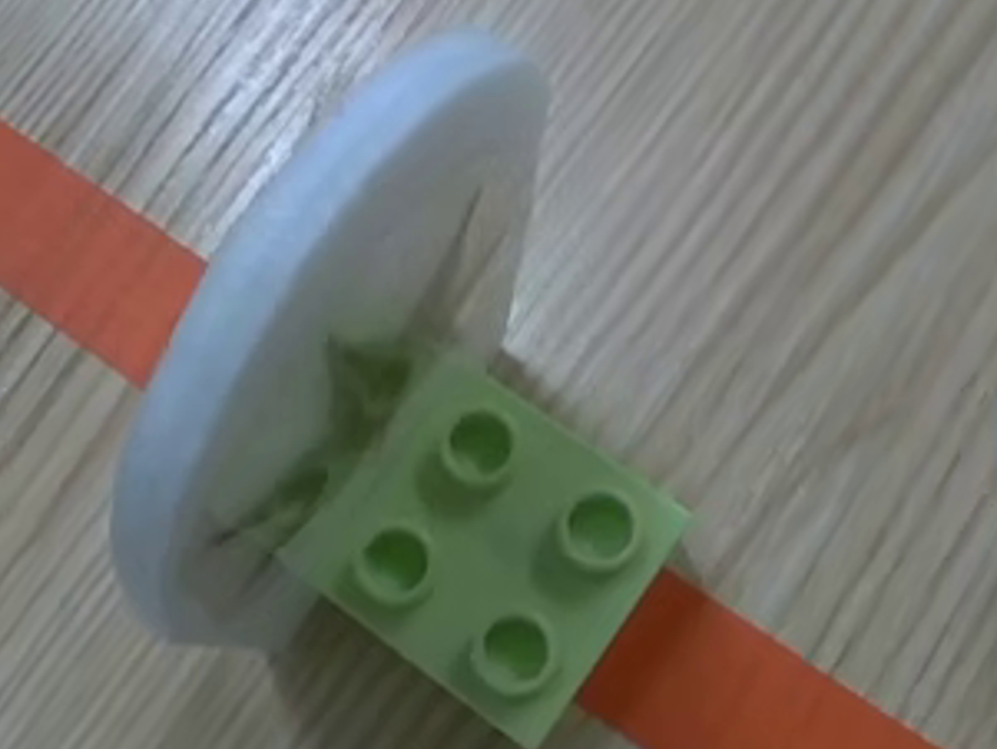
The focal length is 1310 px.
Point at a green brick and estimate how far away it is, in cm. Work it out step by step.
Position in the image: (495, 545)
Edge pixels: (401, 657), (572, 433)
Size in pixels = sqrt((572 - 401)^2 + (657 - 433)^2) = 282 px
Actual size: about 3.2 cm
Distance = focal length * actual size / size in pixels = 1310 * 3.2 / 282 = 14.9 cm
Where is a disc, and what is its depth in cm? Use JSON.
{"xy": [329, 329], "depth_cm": 10.8}
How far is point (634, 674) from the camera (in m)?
0.161
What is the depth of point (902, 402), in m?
0.166
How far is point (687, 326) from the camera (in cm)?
17.4
